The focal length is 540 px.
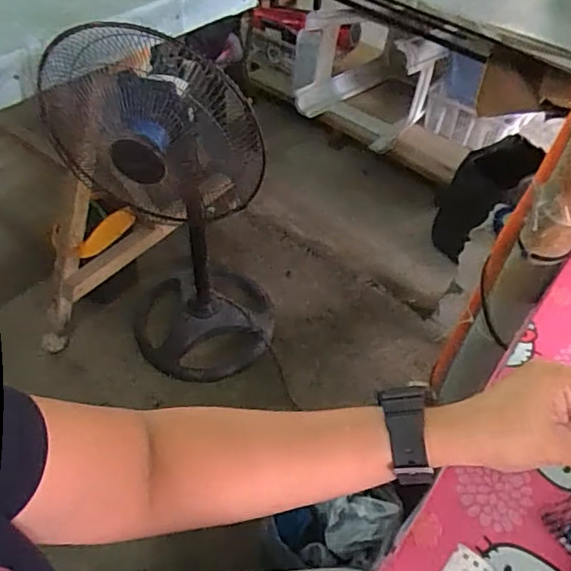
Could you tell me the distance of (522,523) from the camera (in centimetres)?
43.9

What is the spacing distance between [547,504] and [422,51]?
1615mm

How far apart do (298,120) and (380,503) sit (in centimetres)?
158.9

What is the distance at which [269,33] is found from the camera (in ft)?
7.157

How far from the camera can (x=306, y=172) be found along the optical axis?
204.0 cm

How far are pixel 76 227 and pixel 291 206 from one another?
32.20 inches

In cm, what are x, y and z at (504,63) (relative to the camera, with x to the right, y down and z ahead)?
(58.8, -59.6, 143.9)

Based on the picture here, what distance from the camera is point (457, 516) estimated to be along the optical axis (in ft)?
1.447

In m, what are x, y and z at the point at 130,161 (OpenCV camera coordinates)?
(-0.274, -0.219, 0.947)

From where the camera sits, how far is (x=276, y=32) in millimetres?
2189

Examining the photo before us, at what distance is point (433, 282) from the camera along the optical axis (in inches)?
67.39

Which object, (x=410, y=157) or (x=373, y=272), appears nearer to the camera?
(x=373, y=272)

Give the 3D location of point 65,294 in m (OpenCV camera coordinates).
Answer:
(-0.562, 0.024, 1.370)

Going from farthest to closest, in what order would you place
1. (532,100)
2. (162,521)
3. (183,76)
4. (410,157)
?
(410,157)
(532,100)
(183,76)
(162,521)

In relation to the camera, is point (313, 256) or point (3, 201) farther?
point (3, 201)

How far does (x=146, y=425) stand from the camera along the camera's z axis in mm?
363

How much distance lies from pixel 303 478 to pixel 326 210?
5.353 ft

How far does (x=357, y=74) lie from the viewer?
222.8cm

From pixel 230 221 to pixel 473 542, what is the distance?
150.1cm

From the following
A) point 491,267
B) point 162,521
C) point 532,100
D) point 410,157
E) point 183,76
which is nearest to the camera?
point 162,521

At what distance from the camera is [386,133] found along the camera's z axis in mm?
2006

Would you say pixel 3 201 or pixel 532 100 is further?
pixel 3 201

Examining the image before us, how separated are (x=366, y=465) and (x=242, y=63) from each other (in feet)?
5.591
